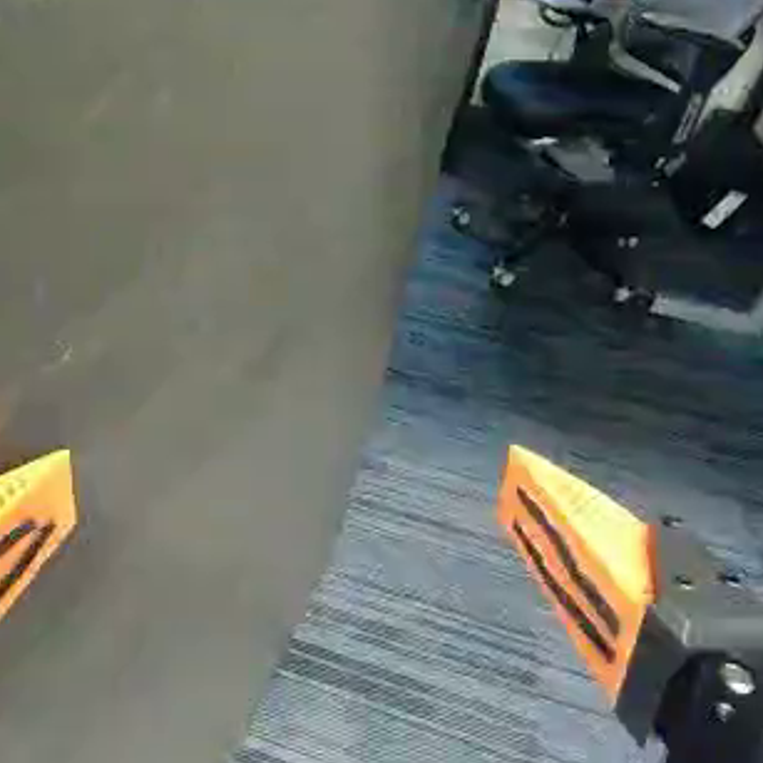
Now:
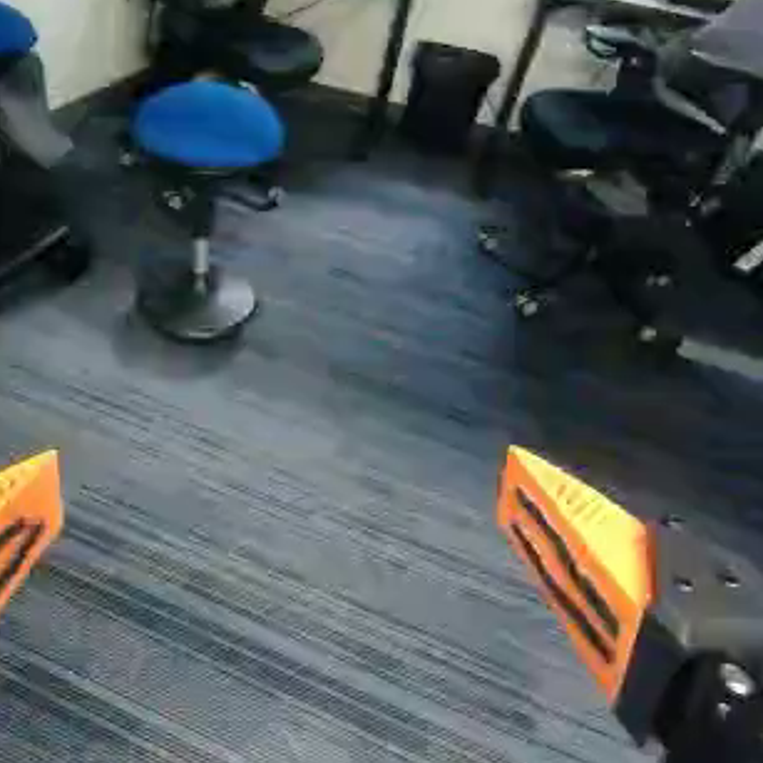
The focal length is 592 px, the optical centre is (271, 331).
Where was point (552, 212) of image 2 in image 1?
[520, 183]
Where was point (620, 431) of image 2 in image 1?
[601, 391]
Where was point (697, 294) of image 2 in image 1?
[666, 252]
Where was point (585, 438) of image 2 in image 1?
[568, 401]
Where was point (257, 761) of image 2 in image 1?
[272, 741]
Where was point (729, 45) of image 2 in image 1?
[678, 6]
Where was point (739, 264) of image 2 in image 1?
[706, 220]
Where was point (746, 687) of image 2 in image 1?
on the gripper
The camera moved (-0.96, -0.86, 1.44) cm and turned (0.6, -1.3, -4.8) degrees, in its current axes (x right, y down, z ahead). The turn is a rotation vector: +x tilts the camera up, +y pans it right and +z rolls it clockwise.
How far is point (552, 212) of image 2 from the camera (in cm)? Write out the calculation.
In image 1: (520, 183)
Lens distortion: small
With the camera's turn undone = (520, 183) rotated by (-0.6, 1.3, 4.8) degrees = (547, 210)
Parallax in x = 547 - 552 = -5 px, too small to triangulate
Estimated depth ≈ 232.6 cm
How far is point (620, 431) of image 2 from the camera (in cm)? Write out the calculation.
In image 1: (601, 391)
Lens distortion: small
With the camera's turn undone = (601, 391) rotated by (-0.6, 1.3, 4.8) degrees = (613, 426)
Parallax in x = 613 - 620 = -7 px, too small to triangulate
Estimated depth ≈ 145.5 cm
